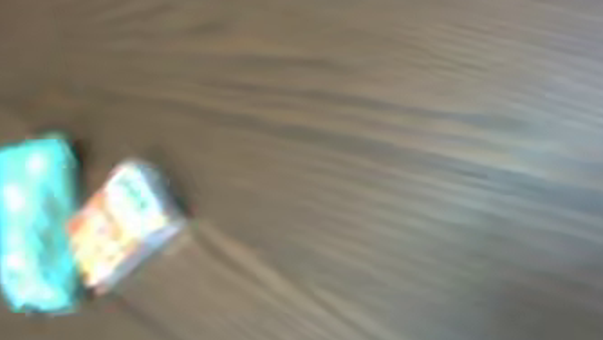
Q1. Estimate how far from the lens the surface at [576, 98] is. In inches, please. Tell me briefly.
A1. The surface at [576, 98] sits about 11.0 in away.

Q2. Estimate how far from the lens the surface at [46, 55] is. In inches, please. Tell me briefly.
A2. The surface at [46, 55] sits about 17.2 in away.

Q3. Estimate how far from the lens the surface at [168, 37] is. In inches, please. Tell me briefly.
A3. The surface at [168, 37] sits about 15.2 in away.

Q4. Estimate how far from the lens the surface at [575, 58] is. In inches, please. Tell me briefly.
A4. The surface at [575, 58] sits about 11.1 in away.

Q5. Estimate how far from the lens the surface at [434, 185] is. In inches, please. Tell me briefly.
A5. The surface at [434, 185] sits about 12.0 in away.

